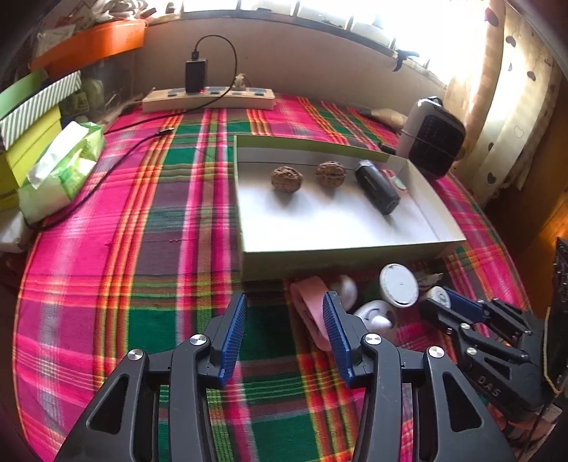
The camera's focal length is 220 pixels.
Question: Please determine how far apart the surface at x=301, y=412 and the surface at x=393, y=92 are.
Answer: 72.4 cm.

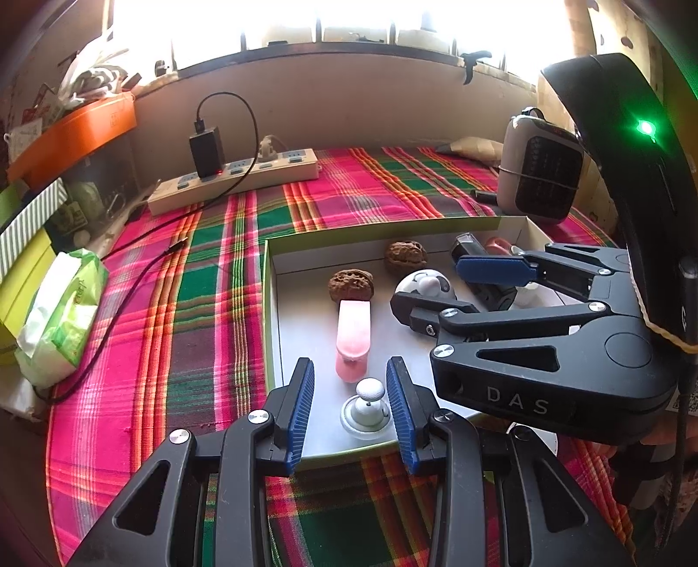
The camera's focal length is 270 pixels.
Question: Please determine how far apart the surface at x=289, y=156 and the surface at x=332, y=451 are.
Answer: 36.7 cm.

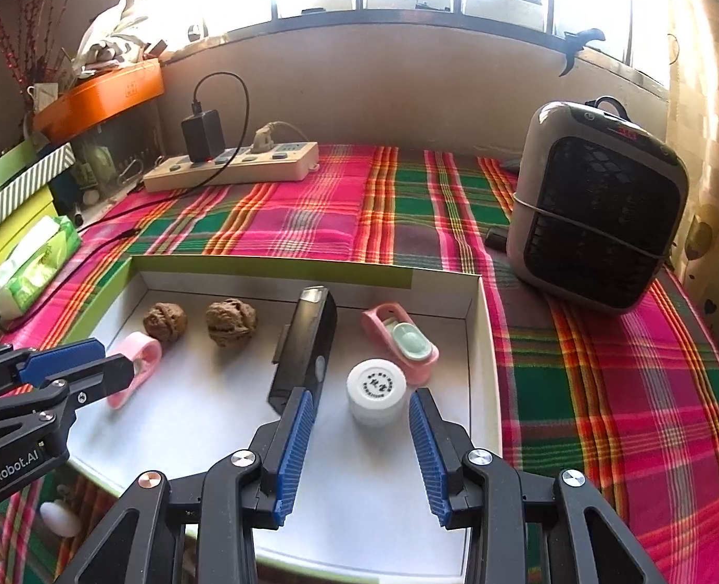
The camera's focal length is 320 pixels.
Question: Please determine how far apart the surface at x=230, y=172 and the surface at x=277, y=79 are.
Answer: 21.1 cm.

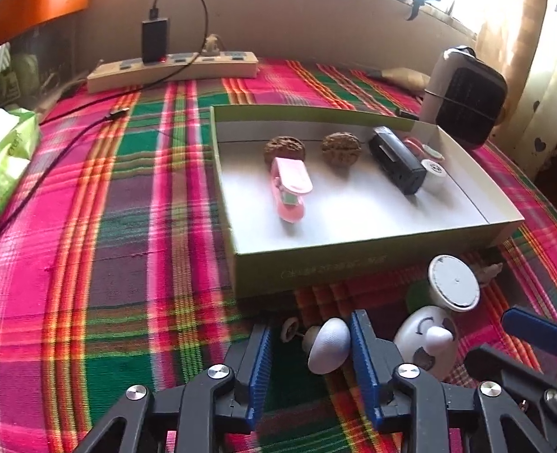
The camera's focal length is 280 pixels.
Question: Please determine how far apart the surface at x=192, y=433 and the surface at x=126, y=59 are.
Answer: 59.8 cm.

